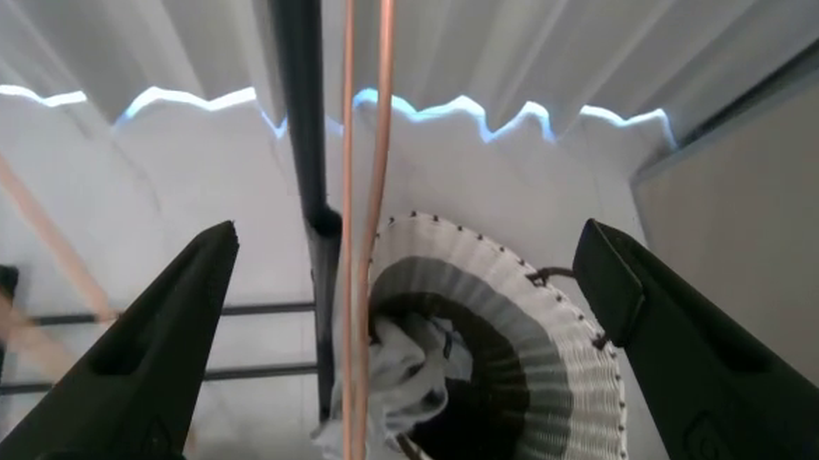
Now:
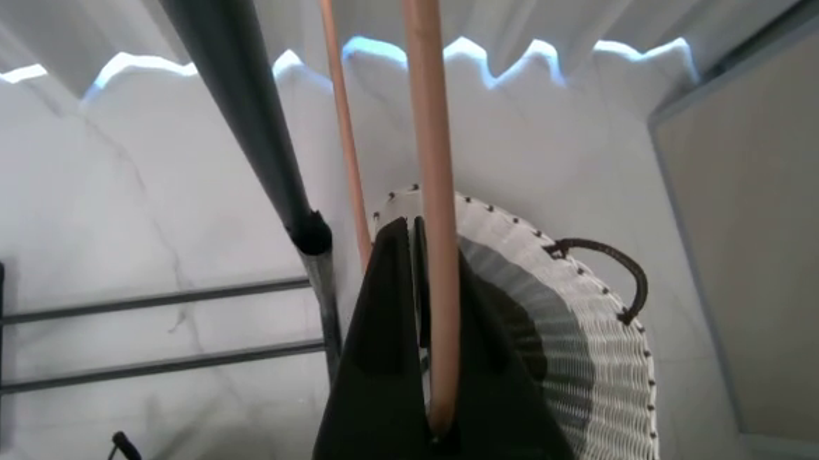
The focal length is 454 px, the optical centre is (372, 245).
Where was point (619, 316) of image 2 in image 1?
[594, 342]
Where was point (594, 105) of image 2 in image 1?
[581, 163]
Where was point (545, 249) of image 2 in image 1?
[527, 277]
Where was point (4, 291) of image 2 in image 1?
[16, 295]
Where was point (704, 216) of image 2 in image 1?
[681, 268]
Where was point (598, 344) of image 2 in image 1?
[576, 372]
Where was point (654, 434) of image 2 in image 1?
[624, 453]
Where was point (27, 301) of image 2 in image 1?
[36, 305]
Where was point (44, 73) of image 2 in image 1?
[82, 99]
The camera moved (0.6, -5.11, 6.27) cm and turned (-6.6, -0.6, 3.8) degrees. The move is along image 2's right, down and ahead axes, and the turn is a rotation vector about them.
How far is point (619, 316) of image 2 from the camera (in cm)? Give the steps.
Match in image 1: (594, 342)
Lens distortion: small
Corrected for the turn = (594, 342) rotated by (6.6, 0.6, -3.8) degrees = (601, 274)
Disparity in y = 274 - 316 = -42 px
Pixels from centre = 274 - 245 = 29 px
Depth = (focal length * move down - pixels from centre * move ahead) / disparity = (454 * (-5.11) - 29 * 6.27) / (-42) = (-2319.94 - 181.83) / (-42) = -2501.77 / (-42) = 59.6 cm
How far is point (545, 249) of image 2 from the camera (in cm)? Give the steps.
Match in image 1: (527, 277)
Lens distortion: small
Corrected for the turn = (527, 277) rotated by (6.6, 0.6, -3.8) degrees = (532, 214)
Disparity in y = 214 - 249 = -35 px
Pixels from centre = 214 - 245 = -31 px
Depth = (focal length * move down - pixels from centre * move ahead) / disparity = (454 * (-5.11) - (-31) * 6.27) / (-35) = (-2319.94 - (-194.37)) / (-35) = -2125.57 / (-35) = 60.7 cm
